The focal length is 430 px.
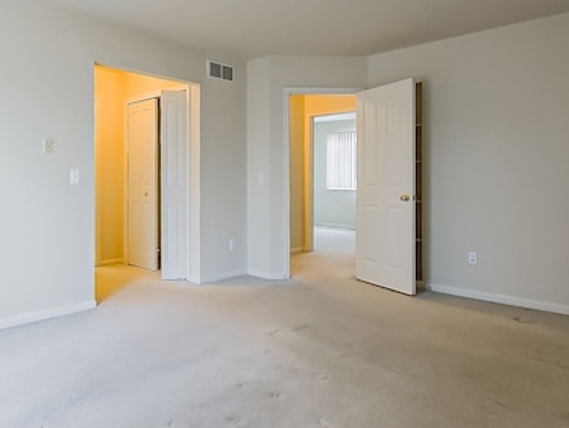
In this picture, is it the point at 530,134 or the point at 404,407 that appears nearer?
the point at 404,407

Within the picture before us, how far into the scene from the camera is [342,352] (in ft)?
9.15

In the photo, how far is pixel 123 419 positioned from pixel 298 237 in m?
4.97

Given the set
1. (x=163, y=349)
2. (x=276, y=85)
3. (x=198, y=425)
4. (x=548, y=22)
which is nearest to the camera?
(x=198, y=425)

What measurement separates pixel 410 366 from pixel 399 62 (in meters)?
3.21

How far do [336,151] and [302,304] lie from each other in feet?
22.3

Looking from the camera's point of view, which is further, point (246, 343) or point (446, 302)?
point (446, 302)

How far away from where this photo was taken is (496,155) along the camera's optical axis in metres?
4.12

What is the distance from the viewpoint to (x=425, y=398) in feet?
7.38

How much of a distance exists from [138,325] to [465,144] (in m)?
3.36

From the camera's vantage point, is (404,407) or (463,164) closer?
(404,407)

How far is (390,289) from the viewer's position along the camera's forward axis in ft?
14.7

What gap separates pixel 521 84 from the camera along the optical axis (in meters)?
3.96

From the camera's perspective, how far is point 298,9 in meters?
3.42

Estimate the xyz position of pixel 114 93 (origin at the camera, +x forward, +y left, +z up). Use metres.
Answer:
(5.35, 2.21, 1.56)

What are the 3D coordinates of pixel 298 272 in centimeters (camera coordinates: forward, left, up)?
(524, -13, -69)

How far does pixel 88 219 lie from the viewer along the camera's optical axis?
3531 millimetres

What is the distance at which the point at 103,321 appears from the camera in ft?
10.7

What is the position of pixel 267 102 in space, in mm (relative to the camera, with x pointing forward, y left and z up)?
(4770, 208, 1247)

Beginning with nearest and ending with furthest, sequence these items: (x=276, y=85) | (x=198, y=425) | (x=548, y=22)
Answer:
1. (x=198, y=425)
2. (x=548, y=22)
3. (x=276, y=85)

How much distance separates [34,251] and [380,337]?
2.65 metres

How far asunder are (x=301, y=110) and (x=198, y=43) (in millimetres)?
2647

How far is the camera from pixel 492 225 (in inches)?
164
